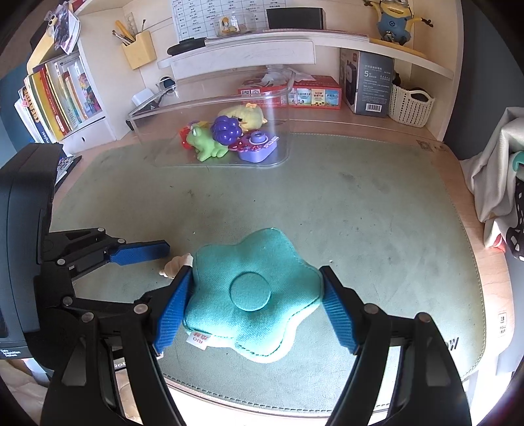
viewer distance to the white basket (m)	0.264
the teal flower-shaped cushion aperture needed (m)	0.021
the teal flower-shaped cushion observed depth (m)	0.097
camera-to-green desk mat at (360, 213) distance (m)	0.186
